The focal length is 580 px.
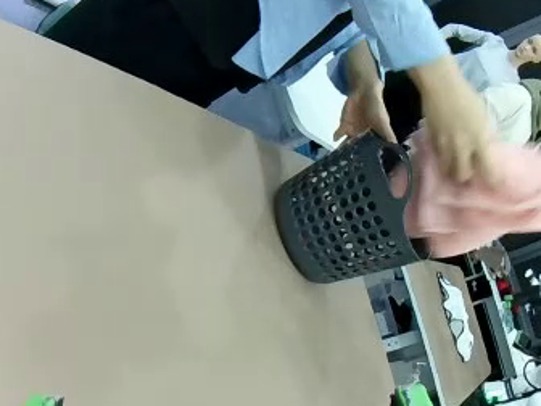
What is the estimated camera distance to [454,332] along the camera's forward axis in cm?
236.5

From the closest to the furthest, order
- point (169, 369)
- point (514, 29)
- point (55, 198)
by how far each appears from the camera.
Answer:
point (55, 198)
point (169, 369)
point (514, 29)

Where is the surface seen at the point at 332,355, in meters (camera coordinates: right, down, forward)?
(0.106, 0.253, 0.952)

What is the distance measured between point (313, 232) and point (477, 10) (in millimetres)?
4847

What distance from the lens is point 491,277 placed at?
162.57 inches

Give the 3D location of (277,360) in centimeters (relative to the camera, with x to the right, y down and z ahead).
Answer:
(1.2, 21.8, 79.1)

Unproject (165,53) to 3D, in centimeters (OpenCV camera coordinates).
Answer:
(-15.3, -22.1, 83.4)

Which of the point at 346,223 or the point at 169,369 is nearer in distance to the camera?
the point at 169,369

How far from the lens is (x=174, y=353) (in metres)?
0.61

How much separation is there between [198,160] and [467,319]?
2.15 meters

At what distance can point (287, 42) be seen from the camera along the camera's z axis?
852 millimetres

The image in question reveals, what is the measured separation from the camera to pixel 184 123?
2.698ft

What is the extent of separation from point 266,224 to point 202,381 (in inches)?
13.65

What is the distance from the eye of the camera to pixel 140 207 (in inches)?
25.97

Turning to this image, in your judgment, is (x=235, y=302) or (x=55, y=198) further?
(x=235, y=302)

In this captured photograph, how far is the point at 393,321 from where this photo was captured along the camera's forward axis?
2396 millimetres

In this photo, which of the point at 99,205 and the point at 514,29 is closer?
the point at 99,205

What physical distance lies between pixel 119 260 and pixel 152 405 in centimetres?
15.4

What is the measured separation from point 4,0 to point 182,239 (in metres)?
1.62

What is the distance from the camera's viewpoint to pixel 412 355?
2023 mm

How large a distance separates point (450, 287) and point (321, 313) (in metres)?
1.70

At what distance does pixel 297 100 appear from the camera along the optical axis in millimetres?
1366

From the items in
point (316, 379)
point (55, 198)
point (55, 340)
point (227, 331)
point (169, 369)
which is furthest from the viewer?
point (316, 379)
